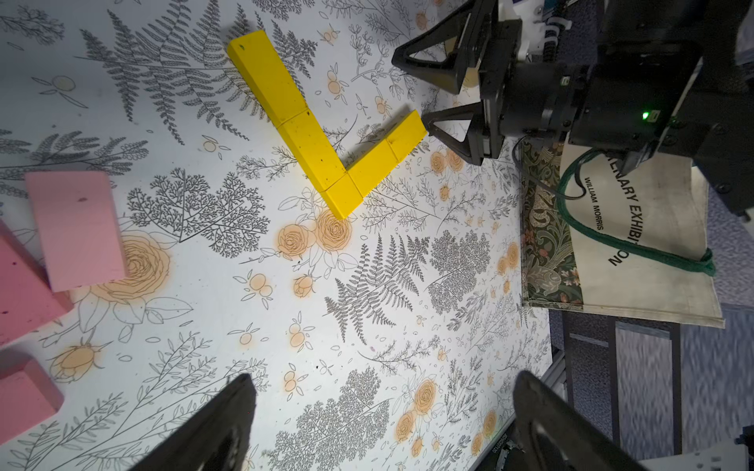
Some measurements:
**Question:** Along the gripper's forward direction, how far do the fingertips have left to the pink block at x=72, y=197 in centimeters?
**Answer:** Roughly 7.4 centimetres ahead of the tips.

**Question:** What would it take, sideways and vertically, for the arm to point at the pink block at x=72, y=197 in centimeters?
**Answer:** About 16.7 centimetres to the left and 4.0 centimetres up.

